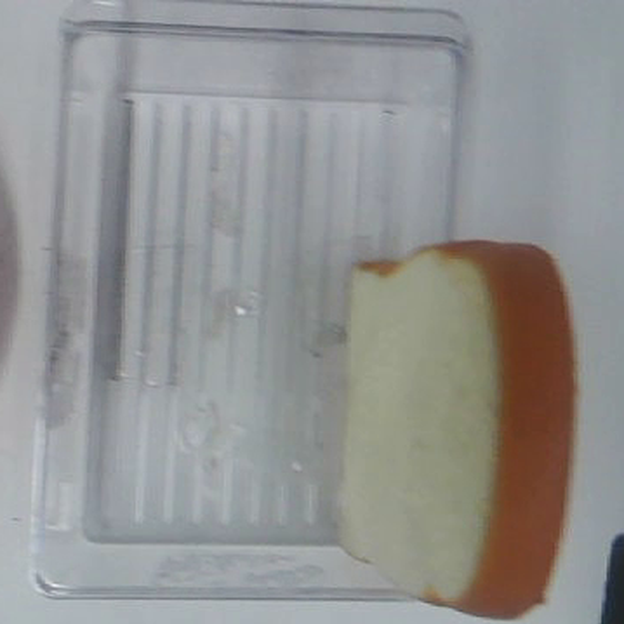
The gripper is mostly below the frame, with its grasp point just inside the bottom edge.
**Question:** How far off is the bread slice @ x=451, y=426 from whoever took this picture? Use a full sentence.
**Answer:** The scene depth at the bread slice @ x=451, y=426 is 22.7 centimeters.

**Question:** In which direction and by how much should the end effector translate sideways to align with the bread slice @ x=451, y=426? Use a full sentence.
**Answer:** The lateral move that lines the hand up with the bread slice @ x=451, y=426 is 5.0 centimeters to the right.

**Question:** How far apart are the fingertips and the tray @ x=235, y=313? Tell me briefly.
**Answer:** Straight-line range from the fingertips to the tray @ x=235, y=313: 21.7 centimeters.

